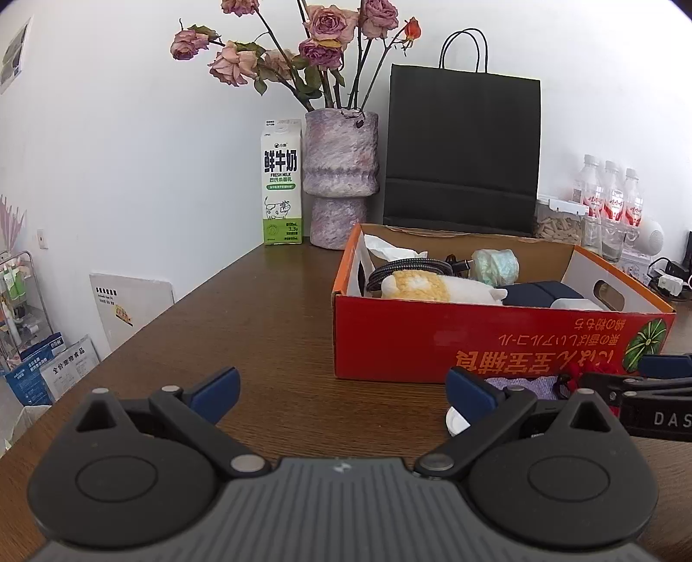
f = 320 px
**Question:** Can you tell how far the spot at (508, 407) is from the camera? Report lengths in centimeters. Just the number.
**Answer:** 7.9

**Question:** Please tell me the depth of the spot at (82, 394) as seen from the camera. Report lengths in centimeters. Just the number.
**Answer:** 19.5

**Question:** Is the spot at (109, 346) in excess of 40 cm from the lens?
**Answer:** yes

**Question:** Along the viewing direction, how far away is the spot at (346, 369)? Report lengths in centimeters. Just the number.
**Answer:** 23.5

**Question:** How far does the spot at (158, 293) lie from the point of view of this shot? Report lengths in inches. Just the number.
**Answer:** 33.0

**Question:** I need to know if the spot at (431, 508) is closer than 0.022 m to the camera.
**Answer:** no

